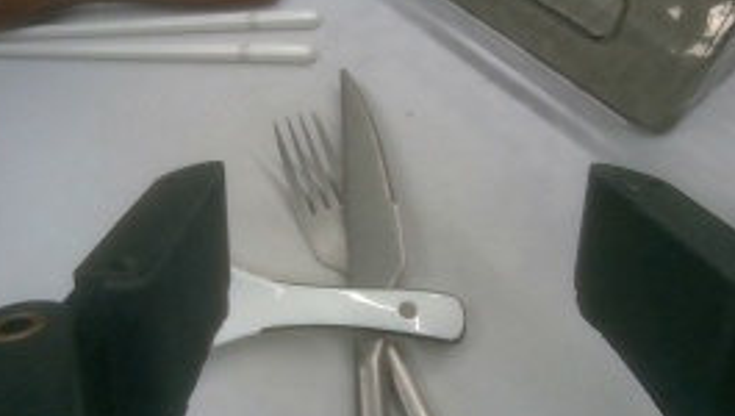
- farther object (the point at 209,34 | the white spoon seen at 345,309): The point at 209,34
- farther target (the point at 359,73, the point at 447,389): The point at 359,73
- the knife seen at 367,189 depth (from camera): 23 cm
